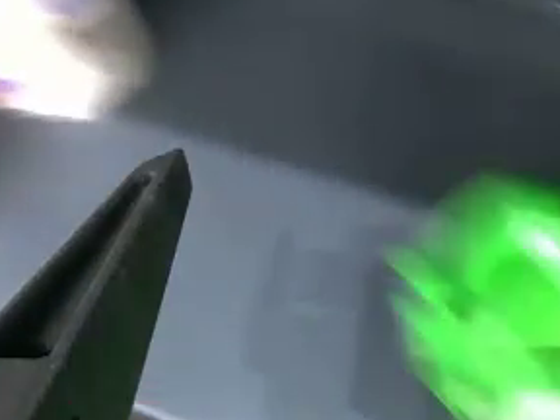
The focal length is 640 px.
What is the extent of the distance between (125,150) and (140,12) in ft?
0.33

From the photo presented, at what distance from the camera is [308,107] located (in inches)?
13.66

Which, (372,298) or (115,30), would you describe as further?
(115,30)

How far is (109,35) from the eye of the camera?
36.5 centimetres

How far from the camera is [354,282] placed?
0.29 metres

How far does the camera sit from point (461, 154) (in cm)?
32.1

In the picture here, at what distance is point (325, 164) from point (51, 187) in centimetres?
14.0

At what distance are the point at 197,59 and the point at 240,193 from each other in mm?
97

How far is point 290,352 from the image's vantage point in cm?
28.1

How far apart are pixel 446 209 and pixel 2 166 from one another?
0.757 feet

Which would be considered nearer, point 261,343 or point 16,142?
point 261,343

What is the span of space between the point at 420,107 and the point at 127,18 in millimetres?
183

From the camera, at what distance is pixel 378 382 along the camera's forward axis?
0.27 meters

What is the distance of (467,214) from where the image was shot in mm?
303

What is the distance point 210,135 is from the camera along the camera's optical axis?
347 mm

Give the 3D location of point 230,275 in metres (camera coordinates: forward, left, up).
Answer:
(0.304, 0.022, -0.030)

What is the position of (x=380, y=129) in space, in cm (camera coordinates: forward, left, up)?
(33.4, -5.3, 4.3)

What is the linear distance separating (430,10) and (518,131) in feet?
0.32

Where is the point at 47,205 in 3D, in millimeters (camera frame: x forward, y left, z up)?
(342, 114, 3)

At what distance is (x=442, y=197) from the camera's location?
0.31 metres

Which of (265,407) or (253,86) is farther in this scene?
(253,86)
